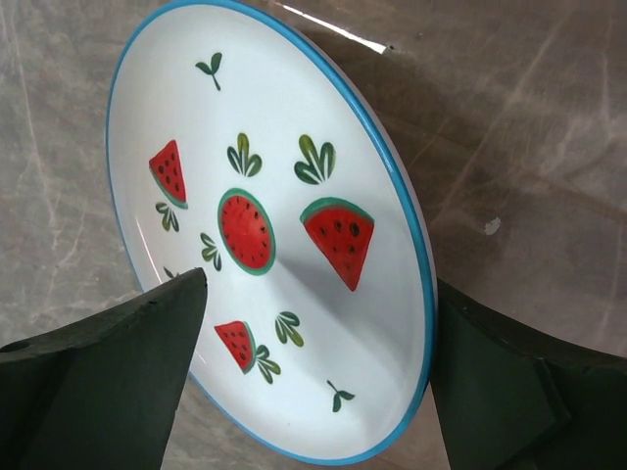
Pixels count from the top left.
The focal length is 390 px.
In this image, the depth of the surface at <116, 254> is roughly 265 mm.
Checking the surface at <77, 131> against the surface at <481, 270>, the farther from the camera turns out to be the surface at <77, 131>.
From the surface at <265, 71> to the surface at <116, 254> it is 198 mm.
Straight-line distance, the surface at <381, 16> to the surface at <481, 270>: 123 mm.
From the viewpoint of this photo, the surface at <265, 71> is 126 mm away.
